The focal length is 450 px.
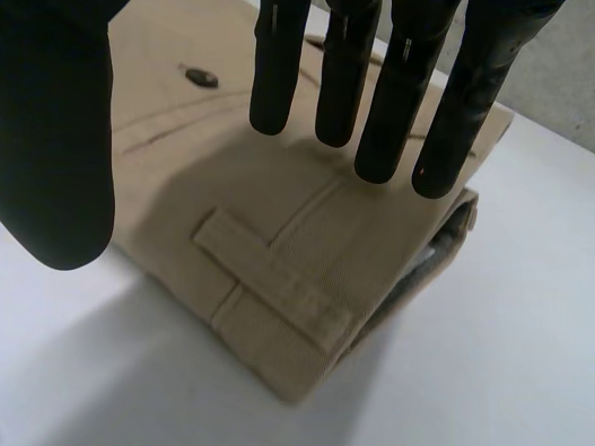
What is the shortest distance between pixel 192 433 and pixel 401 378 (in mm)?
97

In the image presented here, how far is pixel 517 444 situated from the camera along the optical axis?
0.662 ft

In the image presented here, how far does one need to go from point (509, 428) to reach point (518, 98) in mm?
481

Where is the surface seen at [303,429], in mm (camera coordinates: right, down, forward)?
(2, 74, 157)

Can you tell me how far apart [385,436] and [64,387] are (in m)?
0.12

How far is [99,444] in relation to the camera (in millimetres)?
129

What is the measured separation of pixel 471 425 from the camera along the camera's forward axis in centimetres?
19.6

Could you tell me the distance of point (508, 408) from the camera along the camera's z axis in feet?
0.71

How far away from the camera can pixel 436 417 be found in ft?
0.62

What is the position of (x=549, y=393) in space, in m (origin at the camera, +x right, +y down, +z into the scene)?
(0.132, 0.090, 0.237)

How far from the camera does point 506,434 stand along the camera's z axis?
0.665 ft

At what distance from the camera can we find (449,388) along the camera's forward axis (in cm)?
20.5

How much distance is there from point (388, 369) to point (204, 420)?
0.09 meters

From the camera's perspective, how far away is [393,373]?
19.5 cm

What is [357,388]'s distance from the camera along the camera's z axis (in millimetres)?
180

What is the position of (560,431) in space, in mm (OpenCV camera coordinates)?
(129, 103, 221)

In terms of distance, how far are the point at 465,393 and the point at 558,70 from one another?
48.5 cm
